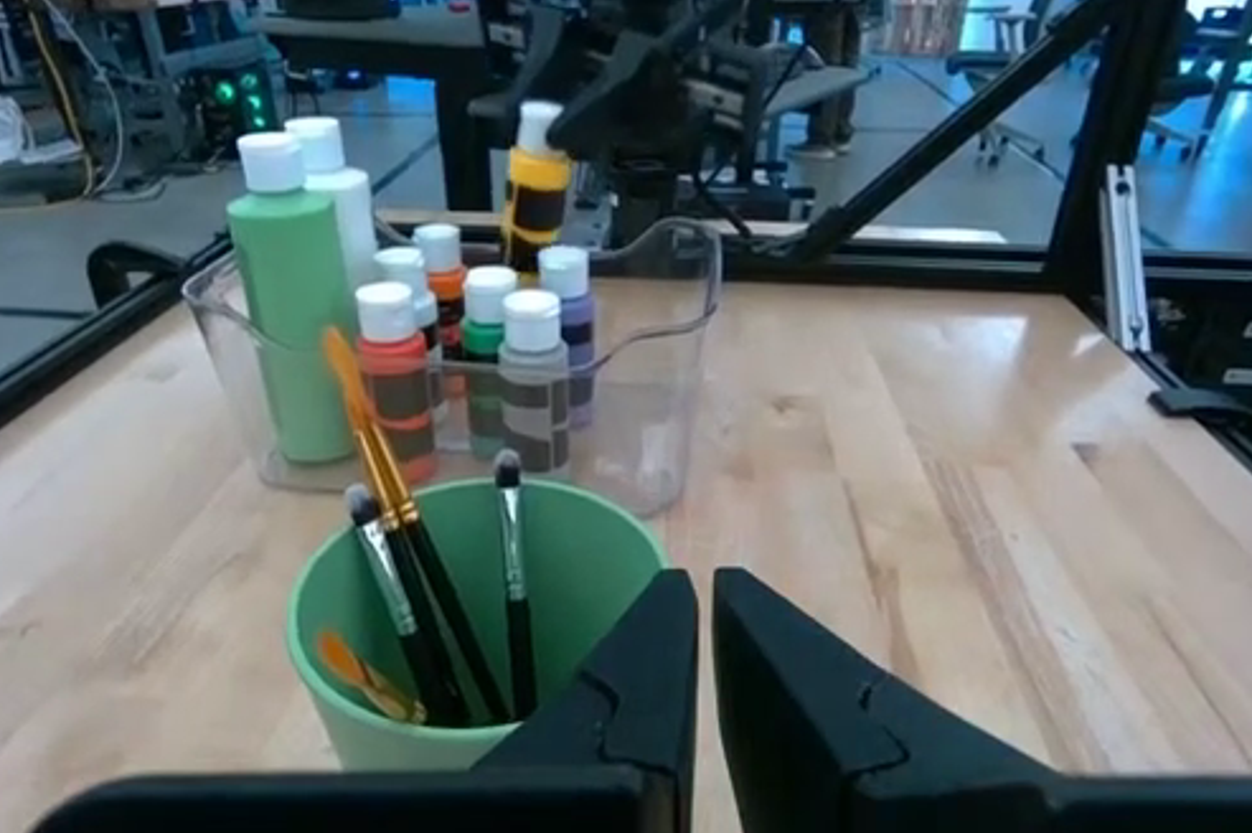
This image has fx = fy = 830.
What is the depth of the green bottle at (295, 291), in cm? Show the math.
Actual size ≈ 16.2 cm
Edge pixels: (265, 134), (328, 461)
Size in pixels = √((328 - 265)² + (461 - 134)²) = 333 px
Distance = focal length · actual size / size in pixels = 830 · 16.2 / 333 = 40.4 cm
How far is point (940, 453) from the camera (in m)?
0.477
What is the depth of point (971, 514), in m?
0.426
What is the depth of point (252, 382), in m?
0.417
